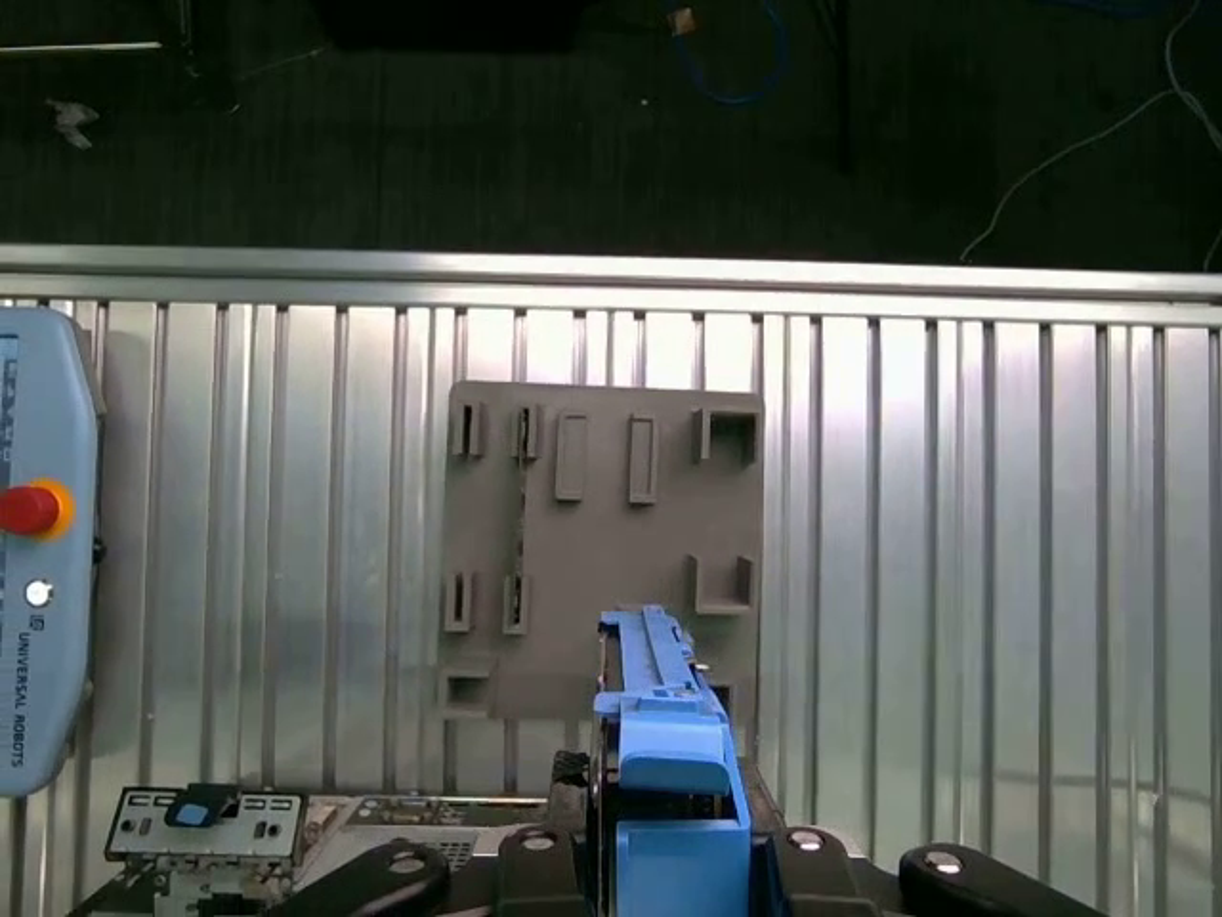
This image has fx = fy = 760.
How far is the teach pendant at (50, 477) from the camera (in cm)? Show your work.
True size ≈ 28.3 cm
Endpoints: (50, 310), (50, 780)
Apparent size = 780 − 310 = 470 px
Distance = focal length × true size / apparent size = 760 × 28.3 / 470 = 45.8 cm
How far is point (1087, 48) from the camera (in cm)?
135.2
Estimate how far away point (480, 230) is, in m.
1.310
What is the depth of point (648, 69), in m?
1.314
